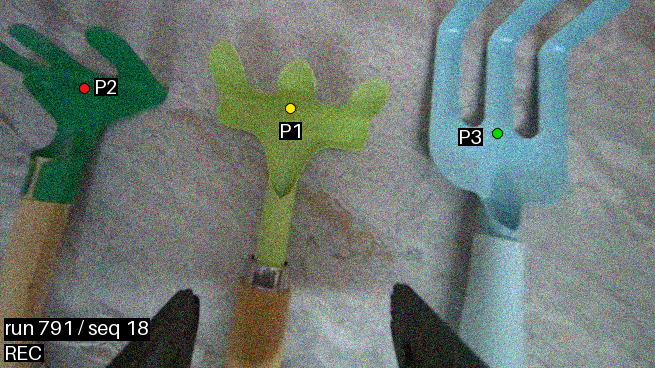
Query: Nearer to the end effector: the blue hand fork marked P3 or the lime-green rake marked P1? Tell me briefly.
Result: the lime-green rake
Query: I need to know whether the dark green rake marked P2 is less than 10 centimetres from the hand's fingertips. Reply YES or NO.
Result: NO.
